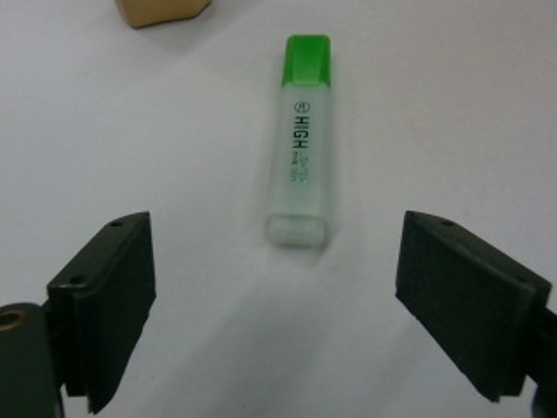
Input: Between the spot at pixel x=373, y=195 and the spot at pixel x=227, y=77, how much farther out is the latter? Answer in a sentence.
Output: In this image, the spot at pixel x=227, y=77 is behind the spot at pixel x=373, y=195 by roughly 4.1 cm.
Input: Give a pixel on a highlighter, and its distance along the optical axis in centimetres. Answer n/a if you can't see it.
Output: x=301, y=145, 17.1 cm
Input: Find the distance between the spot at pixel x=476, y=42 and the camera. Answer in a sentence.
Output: The distance from the camera to the spot at pixel x=476, y=42 comes out to 22.2 cm.
